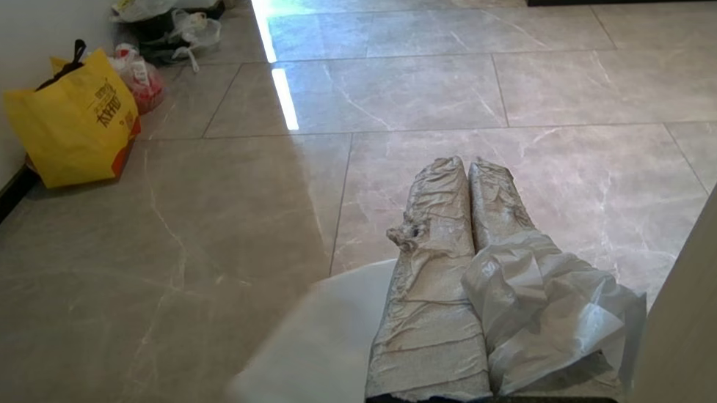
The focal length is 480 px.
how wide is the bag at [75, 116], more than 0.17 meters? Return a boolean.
true
